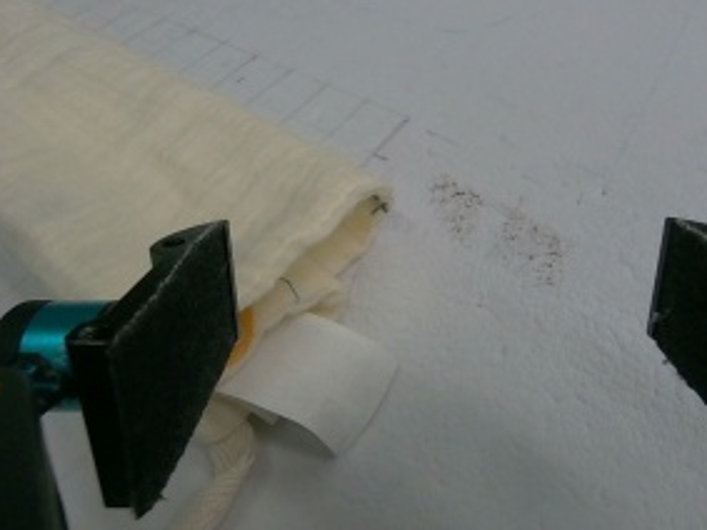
how wide the little white tag at (313, 386) is?
(A) 36 millimetres
(B) 20 millimetres
A
distance from camera to the little white tag at (313, 386)?
(A) 302 millimetres
(B) 138 millimetres
(C) 1432 millimetres
(D) 657 millimetres
B
